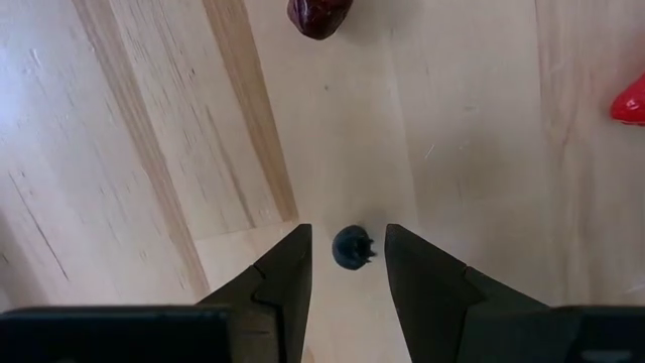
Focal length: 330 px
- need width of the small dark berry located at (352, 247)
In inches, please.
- 0.6 in wide.
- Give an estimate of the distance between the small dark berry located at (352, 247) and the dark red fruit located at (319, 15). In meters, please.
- I'd say 0.075 m.
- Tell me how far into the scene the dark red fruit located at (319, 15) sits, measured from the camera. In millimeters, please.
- It's 92 mm away.
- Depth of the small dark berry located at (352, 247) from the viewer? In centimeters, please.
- I'd say 11.7 cm.
